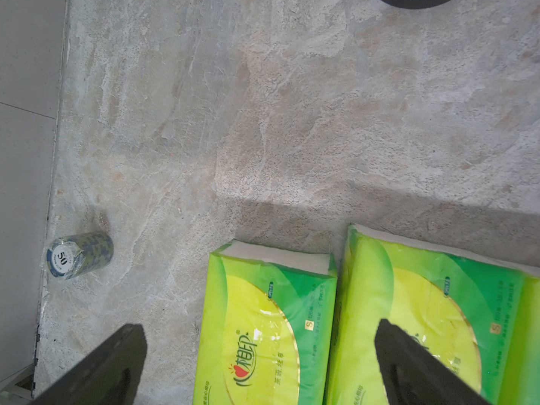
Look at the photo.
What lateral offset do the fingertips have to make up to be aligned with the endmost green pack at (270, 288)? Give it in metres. Right by 0.006 m
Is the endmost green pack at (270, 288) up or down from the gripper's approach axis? Down
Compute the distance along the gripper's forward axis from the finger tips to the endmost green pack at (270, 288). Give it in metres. 0.065 m
